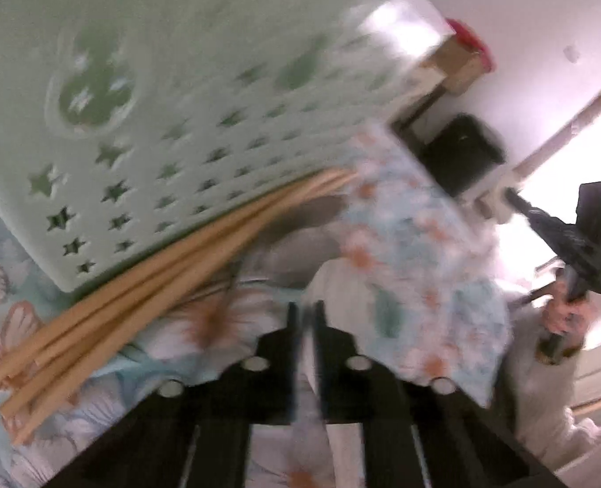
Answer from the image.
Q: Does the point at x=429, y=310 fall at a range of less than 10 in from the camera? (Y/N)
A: Y
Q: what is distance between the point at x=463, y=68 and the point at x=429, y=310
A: 63.3 in
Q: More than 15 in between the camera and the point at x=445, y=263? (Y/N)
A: N
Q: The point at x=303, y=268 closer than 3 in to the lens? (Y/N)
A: N
